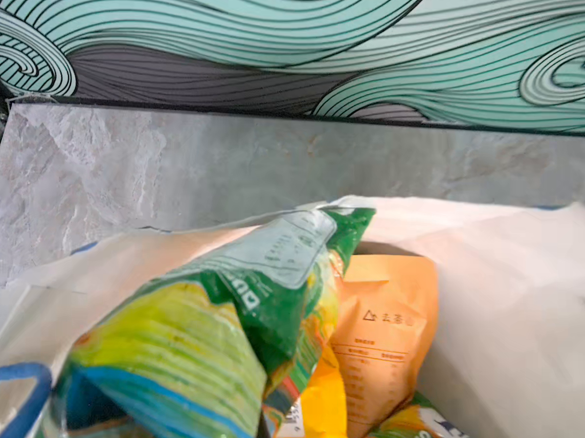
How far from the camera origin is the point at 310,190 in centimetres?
42.3

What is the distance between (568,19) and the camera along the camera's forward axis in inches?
14.61

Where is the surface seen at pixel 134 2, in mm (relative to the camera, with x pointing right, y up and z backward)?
(-164, 208, -322)

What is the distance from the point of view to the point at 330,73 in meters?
0.418

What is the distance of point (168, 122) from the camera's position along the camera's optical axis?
1.390 ft

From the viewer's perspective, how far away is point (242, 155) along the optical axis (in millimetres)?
426

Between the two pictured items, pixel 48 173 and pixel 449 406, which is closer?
pixel 449 406

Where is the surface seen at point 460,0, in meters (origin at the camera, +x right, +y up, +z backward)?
(0.151, 0.190, -0.345)

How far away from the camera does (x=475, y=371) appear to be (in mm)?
258

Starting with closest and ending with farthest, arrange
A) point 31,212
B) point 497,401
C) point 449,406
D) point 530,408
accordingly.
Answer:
point 530,408 → point 497,401 → point 449,406 → point 31,212

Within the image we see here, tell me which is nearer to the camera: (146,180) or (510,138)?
(146,180)

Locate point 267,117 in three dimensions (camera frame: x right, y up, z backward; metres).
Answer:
(-0.037, 0.127, -0.449)

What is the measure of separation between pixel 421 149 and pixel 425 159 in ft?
0.046

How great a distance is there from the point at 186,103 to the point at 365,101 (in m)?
0.241

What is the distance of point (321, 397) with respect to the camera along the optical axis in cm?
19.1

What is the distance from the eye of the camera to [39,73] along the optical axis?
1.298ft

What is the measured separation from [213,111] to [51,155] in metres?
0.220

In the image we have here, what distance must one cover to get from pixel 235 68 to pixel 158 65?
0.096 metres

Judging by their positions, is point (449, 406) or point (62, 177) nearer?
point (449, 406)

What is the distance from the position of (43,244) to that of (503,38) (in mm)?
552

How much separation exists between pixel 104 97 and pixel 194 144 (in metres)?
0.157

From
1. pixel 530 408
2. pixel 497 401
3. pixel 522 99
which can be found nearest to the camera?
pixel 530 408

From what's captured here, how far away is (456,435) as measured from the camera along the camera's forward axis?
23.9 centimetres
